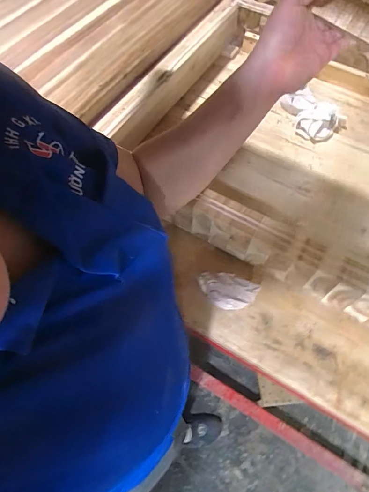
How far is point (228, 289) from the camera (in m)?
0.602
